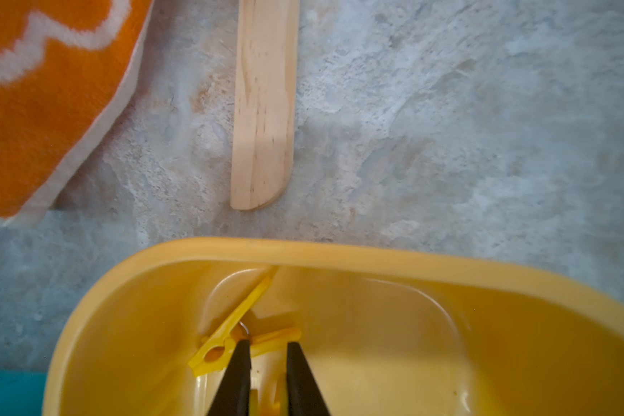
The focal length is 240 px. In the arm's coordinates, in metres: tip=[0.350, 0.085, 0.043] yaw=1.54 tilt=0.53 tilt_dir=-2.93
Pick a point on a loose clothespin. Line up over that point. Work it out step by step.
Loose clothespin: at (231, 328)
Where the gripper would land: (285, 329)
Error right in the picture ≈ -0.025 m
Error up in the picture ≈ 0.000 m
Picture right, in the arm's axes = (cos(yaw), sin(yaw)) = (cos(1.54), sin(1.54)) = (0.031, 1.000)
Picture up, in the arm's axes = (-sin(yaw), cos(yaw)) = (-1.000, 0.031)
Move = error right × picture right + error up × picture up = -0.025 × (0.031, 1.000) + 0.000 × (-1.000, 0.031) = (-0.001, -0.025) m
Target = tip + move = (0.350, 0.085) + (-0.001, -0.025) = (0.349, 0.060) m
Length of the move = √((-0.001)² + (-0.025)²) = 0.025 m
Already lined up (within 0.02 m)? 0.025 ≥ 0.02, so no
